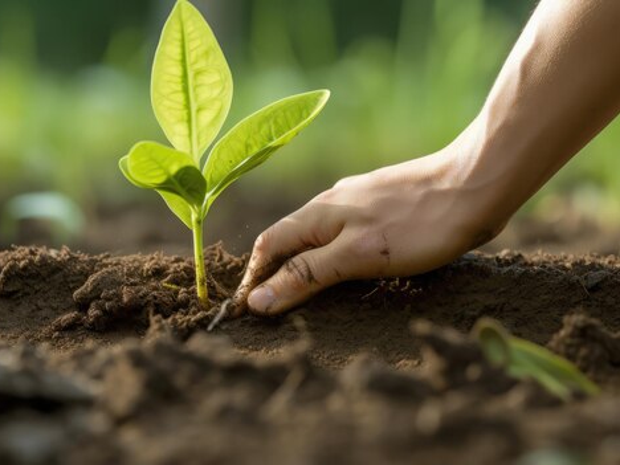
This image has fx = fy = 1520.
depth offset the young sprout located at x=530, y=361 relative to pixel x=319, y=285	-18.6 cm.
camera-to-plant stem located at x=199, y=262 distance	84.1 cm.
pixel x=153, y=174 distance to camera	77.5 cm.
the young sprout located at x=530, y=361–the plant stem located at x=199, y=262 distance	25.2 cm.
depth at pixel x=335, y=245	83.1 cm.
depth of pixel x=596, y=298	83.9 cm.
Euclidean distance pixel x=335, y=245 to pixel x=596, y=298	14.7 cm.
